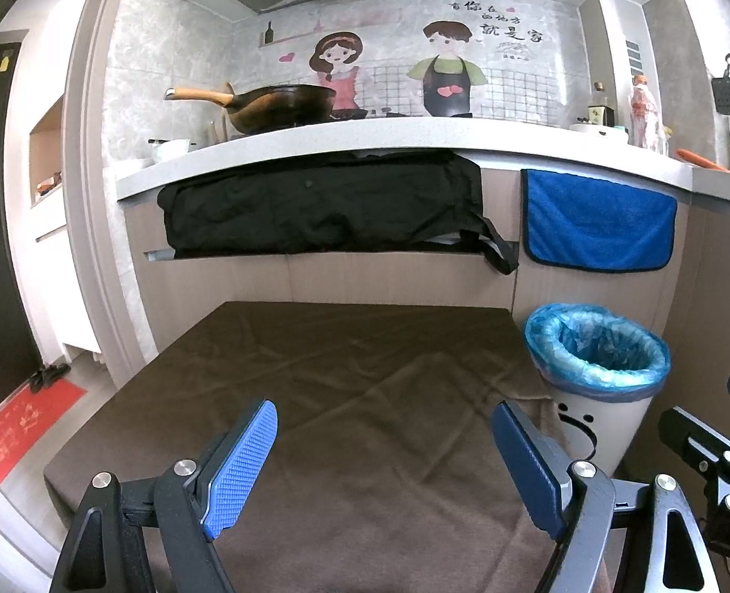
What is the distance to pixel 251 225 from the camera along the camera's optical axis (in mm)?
594

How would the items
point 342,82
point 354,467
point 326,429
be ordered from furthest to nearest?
point 342,82
point 326,429
point 354,467

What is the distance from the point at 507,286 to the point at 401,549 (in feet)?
1.600

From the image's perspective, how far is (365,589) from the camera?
150 mm

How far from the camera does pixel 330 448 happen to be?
11.24 inches

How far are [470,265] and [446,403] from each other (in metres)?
0.297

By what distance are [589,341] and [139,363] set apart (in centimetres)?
109.7

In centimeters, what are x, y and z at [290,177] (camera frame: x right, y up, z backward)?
(-13.7, 21.8, -55.3)

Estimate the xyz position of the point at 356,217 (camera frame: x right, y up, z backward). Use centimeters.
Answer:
(-1.6, 13.7, -54.8)

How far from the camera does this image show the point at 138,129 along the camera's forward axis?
0.649m

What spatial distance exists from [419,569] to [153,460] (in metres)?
0.282

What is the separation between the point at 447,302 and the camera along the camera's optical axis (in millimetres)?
587

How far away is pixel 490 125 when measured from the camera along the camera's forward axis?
0.437m

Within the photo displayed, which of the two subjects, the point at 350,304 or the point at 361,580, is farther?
the point at 350,304

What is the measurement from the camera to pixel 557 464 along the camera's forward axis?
2.58 inches

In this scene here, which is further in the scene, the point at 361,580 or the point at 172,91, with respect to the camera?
the point at 172,91

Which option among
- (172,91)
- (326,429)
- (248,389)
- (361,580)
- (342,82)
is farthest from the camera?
(342,82)

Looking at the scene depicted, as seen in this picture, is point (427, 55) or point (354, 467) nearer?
point (354, 467)

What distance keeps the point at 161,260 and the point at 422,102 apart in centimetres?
93.3

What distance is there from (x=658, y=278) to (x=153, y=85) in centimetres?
139.7

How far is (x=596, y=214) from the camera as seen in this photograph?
45.1 centimetres

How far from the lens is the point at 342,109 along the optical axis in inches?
39.19

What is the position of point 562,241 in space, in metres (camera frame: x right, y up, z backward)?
(0.344, 0.102, -0.483)
